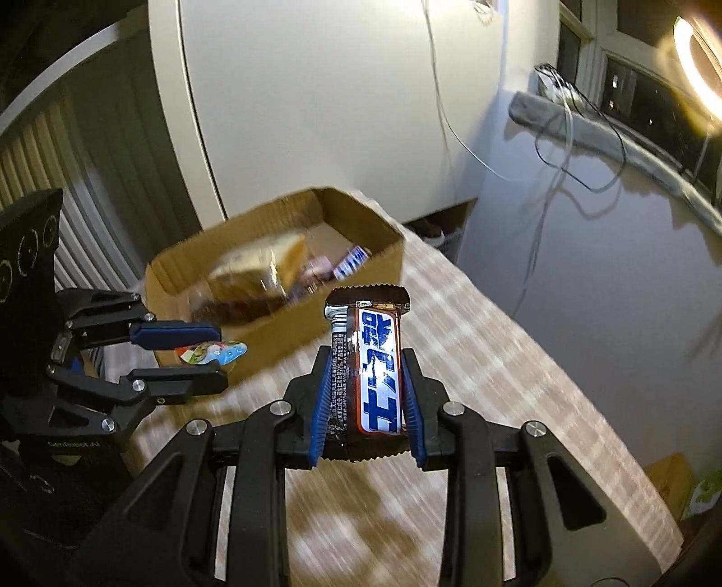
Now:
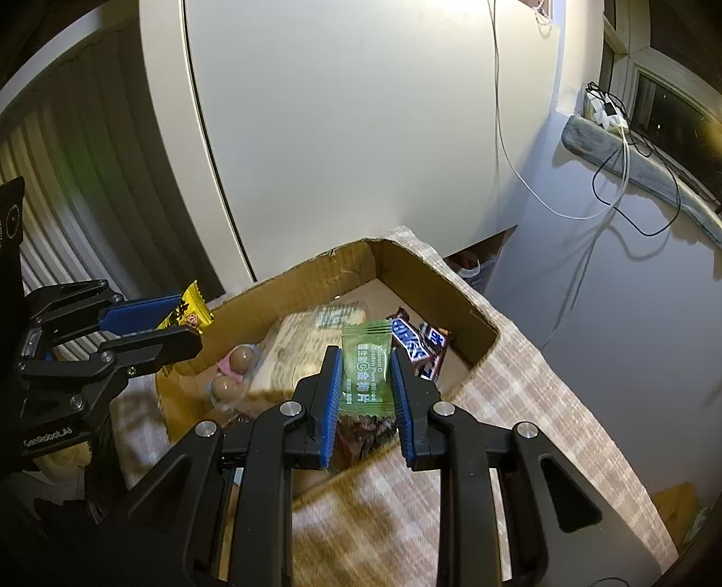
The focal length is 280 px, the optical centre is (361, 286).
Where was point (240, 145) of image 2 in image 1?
[220, 125]
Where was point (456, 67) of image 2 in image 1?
[392, 56]
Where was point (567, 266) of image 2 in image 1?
[526, 232]
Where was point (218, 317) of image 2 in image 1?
[197, 243]
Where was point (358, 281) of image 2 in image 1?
[308, 222]
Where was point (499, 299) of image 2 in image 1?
[469, 272]
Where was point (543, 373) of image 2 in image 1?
[466, 290]
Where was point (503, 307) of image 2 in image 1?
[473, 280]
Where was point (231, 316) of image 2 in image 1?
[207, 243]
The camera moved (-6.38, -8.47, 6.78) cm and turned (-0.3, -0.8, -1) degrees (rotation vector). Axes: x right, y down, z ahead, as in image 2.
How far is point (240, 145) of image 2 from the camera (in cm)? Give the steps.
Same point in image 1: (220, 125)
Lens distortion: too large to triangulate
Depth by eye ≈ 22.8 cm
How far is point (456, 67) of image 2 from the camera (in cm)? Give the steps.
Same point in image 1: (392, 56)
Lens distortion: too large to triangulate
Depth by eye ≈ 26.8 cm
